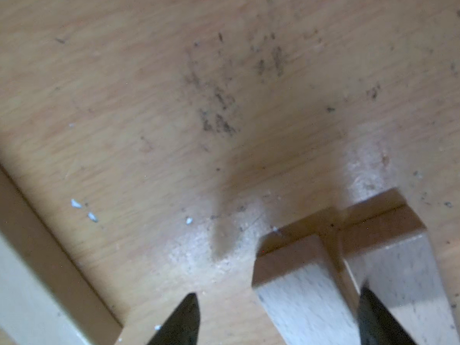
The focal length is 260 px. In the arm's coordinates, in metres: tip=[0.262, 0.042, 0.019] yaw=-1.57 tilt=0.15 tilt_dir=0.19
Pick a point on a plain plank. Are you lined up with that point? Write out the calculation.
Plain plank: pixel (385, 244)
Where the gripper would land: (271, 307)
Error right in the image ≈ 0.037 m
Error up in the image ≈ 0.025 m
Image right, in the arm's axes = (cos(yaw), sin(yaw)) = (cos(-1.57), sin(-1.57)) = (0.001, -1.000)
Image up, in the arm's axes = (-sin(yaw), cos(yaw)) = (1.000, 0.001)
Move = error right × image right + error up × image up = 0.037 × (0.001, -1.000) + 0.025 × (1.000, 0.001) = (0.025, -0.037) m
Goal = tip + move = (0.262, 0.042) + (0.025, -0.037) = (0.287, 0.005) m
Distance to move = √(0.025² + (-0.037)²) = 0.045 m
Lined up (within 0.02 m)? 0.045 ≥ 0.02, so no
